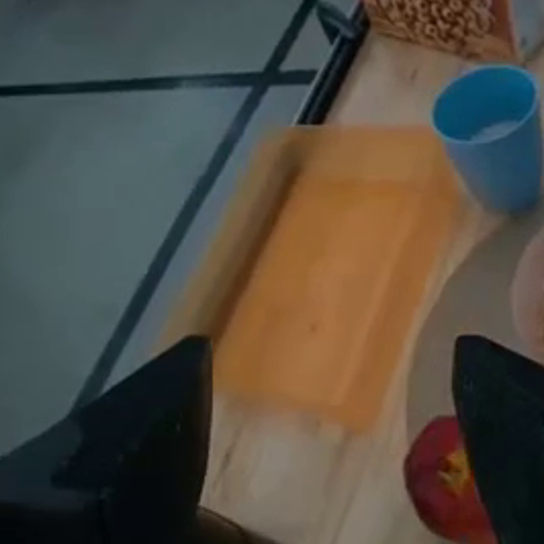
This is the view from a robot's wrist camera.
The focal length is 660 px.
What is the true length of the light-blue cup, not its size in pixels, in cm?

11.2 centimeters

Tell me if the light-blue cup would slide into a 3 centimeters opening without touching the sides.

No

